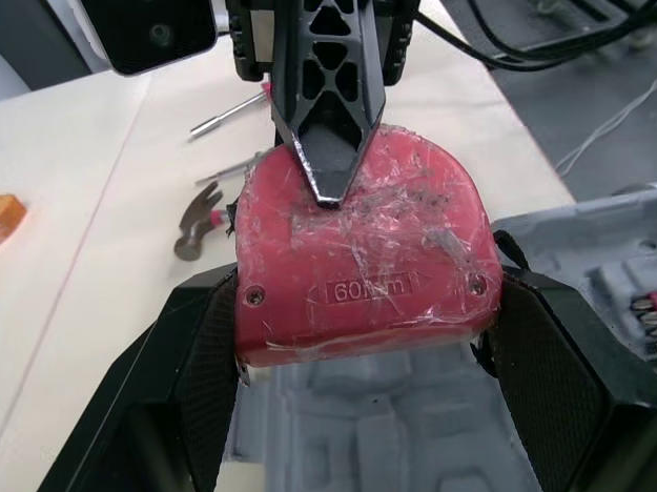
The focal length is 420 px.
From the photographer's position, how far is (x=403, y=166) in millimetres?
97

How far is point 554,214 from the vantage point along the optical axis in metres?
0.241

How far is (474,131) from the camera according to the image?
33.6cm

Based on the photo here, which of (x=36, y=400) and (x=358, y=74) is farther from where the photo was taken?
(x=36, y=400)

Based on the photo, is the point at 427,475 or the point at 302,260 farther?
the point at 427,475

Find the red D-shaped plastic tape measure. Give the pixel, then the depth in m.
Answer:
[394, 250], 0.087 m

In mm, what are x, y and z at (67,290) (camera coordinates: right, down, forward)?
(-216, 37, 337)

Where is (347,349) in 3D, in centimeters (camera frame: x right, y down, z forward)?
(0.4, 2.1, 8.4)

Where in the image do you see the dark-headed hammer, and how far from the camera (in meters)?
(198, 222), 0.329 meters

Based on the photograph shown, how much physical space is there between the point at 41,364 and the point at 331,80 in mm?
313

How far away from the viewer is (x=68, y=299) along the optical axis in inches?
12.99

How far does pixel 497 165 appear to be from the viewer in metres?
0.305

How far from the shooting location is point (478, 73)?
1.268 feet

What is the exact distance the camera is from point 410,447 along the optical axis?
0.635 feet

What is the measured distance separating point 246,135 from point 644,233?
0.335 meters

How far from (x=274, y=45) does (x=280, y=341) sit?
0.078 meters

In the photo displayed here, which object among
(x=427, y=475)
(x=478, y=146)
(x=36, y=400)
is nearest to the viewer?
(x=427, y=475)

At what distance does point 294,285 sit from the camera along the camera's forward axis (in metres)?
0.085
